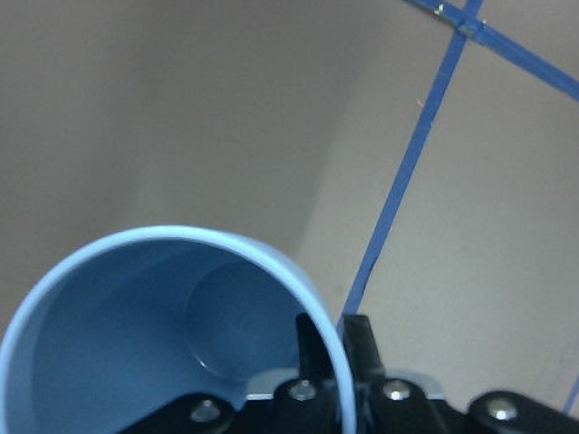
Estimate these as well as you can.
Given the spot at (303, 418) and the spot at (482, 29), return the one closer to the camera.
The spot at (303, 418).
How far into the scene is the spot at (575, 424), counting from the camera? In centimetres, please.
10.2 cm.
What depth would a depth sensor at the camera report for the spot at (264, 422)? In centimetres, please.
10.5 cm.
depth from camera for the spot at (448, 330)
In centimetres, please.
35.2 cm.
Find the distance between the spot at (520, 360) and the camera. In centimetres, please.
39.9 cm.
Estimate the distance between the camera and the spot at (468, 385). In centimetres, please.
38.1 cm.
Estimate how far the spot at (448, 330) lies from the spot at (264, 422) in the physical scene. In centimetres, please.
27.0 cm.
